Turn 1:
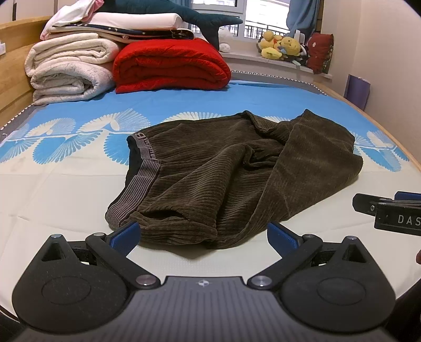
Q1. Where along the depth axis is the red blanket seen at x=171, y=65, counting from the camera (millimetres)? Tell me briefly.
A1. Maybe 809 mm.

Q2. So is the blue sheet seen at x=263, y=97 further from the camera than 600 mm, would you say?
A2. Yes.

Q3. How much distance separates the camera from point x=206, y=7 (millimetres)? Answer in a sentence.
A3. The camera is 1603 mm from point x=206, y=7.

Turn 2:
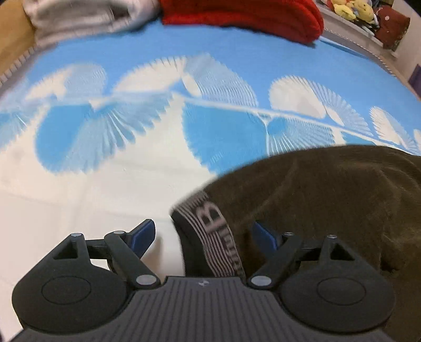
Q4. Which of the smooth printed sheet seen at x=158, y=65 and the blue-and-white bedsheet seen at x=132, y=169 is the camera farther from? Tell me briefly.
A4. the smooth printed sheet

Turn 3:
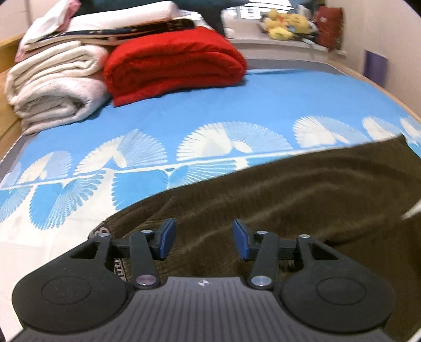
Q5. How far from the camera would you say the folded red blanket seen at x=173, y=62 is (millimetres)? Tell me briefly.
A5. 641 mm or so.

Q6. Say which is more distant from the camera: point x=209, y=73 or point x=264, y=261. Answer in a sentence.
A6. It's point x=209, y=73.

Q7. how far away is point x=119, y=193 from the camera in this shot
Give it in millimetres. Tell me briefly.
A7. 401 mm from the camera.

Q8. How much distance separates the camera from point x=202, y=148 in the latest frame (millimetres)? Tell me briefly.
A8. Close to 485 mm.

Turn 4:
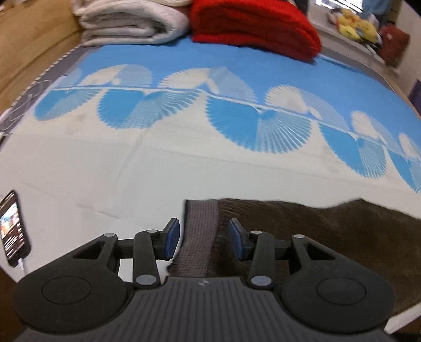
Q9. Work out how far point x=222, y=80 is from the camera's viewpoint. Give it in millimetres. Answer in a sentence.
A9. It's roughly 530 mm from the lens.

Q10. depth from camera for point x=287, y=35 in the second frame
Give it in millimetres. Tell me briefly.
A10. Maybe 533 mm.

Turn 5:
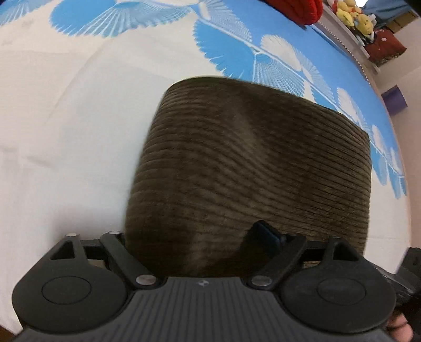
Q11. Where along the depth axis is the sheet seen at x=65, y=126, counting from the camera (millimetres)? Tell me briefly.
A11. Approximately 170 mm.

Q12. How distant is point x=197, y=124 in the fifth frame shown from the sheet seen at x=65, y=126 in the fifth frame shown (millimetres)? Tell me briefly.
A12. Roughly 150 mm.

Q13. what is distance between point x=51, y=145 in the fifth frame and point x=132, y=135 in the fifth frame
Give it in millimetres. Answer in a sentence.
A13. That's roughly 94 mm.

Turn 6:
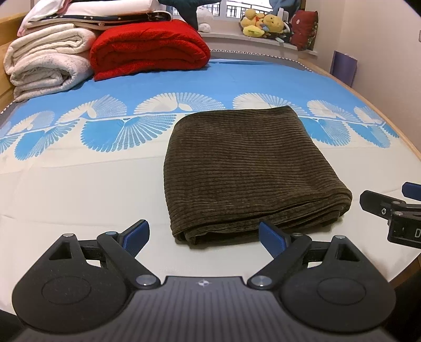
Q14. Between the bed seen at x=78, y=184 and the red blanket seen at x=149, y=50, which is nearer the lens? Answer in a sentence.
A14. The bed is nearer.

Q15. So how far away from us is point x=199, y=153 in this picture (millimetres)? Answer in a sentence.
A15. It's roughly 330 mm from the lens.

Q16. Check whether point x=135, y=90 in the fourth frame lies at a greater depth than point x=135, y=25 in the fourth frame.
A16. No.

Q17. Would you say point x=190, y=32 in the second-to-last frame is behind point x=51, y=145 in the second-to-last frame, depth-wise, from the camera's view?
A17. Yes.

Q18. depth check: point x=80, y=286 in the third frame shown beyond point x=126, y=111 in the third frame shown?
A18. No.

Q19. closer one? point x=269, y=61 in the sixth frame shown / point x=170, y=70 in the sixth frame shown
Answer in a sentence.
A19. Point x=170, y=70 in the sixth frame shown is the nearer one.

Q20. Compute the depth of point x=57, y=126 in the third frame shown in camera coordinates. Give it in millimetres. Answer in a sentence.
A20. Point x=57, y=126 in the third frame shown sits about 721 mm away.

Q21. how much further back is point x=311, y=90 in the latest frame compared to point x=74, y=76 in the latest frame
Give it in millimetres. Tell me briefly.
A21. Just about 115 mm.

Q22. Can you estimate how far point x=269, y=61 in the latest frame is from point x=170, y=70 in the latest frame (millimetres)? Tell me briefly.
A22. approx 744 mm

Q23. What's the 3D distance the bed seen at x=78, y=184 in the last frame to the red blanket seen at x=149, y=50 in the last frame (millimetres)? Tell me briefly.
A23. Roughly 712 mm in a straight line.

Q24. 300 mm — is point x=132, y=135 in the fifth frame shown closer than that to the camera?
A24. Yes.

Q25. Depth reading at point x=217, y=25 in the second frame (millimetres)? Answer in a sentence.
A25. It's roughly 519 mm from the lens.

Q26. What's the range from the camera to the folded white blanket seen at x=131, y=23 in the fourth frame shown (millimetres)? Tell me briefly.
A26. 631 mm, roughly.

